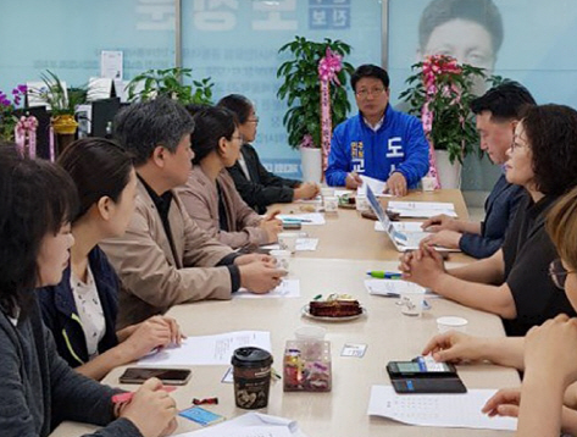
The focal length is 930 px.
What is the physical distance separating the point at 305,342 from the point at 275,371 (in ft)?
0.51

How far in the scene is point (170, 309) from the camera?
2874 mm

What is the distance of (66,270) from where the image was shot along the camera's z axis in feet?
7.84

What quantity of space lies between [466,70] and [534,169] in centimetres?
563

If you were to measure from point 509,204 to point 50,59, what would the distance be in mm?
6374

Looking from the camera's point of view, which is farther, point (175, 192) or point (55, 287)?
point (175, 192)

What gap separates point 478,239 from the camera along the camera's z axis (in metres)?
3.77

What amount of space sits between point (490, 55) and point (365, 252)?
5161 mm

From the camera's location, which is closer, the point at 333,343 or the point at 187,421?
the point at 187,421

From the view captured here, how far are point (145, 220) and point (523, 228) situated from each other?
4.05 feet

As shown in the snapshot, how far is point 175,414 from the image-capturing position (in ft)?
5.87

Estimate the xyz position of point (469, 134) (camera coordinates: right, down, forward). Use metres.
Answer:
(1.60, -0.74, 8.25)

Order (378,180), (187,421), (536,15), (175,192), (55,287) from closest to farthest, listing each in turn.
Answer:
(187,421), (55,287), (175,192), (378,180), (536,15)

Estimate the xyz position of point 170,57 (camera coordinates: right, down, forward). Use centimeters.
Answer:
(-112, -151, 894)

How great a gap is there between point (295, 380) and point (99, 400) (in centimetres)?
43

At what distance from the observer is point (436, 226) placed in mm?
4257

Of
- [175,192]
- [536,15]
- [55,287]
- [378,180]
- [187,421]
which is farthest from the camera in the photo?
[536,15]

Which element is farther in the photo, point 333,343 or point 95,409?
point 333,343

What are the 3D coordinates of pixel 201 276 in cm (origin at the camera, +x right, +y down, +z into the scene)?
(-27, 18, 297)

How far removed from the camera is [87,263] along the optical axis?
8.25 ft

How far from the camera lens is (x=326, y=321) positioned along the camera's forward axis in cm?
266

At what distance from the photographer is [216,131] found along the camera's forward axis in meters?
4.04

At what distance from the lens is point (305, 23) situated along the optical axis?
873 cm
